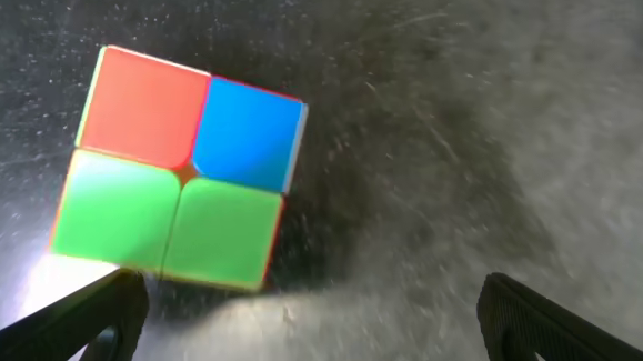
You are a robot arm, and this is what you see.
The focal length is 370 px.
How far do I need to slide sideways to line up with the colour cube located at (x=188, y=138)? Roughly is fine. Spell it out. Left: three centimetres
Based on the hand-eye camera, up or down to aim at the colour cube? Up
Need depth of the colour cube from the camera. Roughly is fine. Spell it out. Ten centimetres
